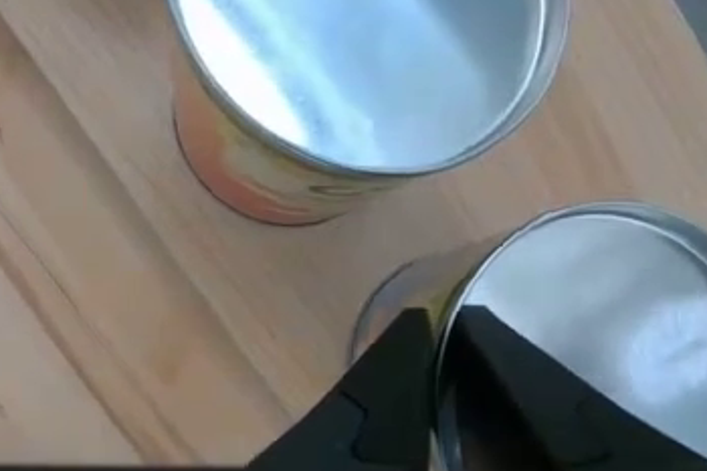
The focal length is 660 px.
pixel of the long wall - no long wall in this image
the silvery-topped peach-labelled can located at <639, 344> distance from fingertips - 4 cm
